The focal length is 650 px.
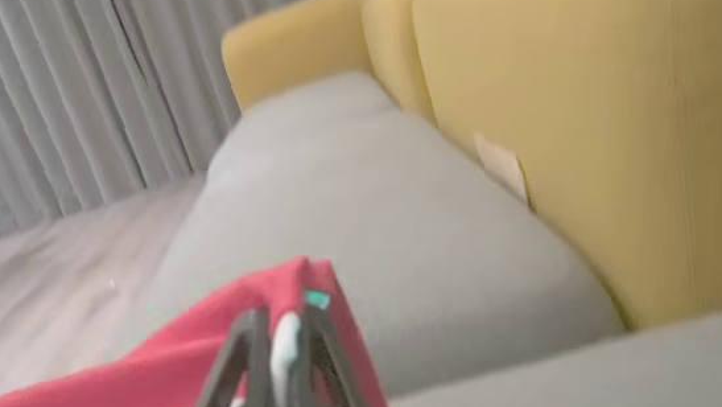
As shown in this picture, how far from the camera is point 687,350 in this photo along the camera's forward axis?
0.449 metres

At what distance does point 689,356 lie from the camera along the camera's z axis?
17.33 inches

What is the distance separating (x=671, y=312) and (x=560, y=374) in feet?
0.671

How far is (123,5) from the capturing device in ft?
11.772

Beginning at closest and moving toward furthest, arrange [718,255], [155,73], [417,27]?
[718,255] < [417,27] < [155,73]

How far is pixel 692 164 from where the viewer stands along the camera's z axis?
0.547 m

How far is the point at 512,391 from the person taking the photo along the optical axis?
44.6cm

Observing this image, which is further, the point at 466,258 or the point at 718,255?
the point at 466,258

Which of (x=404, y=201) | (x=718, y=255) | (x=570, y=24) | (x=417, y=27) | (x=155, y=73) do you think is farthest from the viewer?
(x=155, y=73)

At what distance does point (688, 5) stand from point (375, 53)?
1.938m

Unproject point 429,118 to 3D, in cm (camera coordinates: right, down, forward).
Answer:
(16.6, -20.9, 169.9)

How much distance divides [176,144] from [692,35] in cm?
355.8

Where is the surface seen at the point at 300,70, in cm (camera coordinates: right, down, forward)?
(-27.1, -57.3, 290.1)

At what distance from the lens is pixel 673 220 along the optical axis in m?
0.573

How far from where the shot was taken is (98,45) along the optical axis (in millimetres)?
3619

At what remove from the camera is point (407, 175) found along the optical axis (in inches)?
41.61

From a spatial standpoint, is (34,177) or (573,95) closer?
(573,95)

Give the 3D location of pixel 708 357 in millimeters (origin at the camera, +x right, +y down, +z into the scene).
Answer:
(218, 98, 431)

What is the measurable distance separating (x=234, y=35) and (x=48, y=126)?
4.882 ft

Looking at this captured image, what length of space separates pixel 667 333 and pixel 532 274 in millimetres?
191

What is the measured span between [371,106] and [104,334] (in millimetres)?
991

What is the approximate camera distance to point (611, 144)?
2.018ft
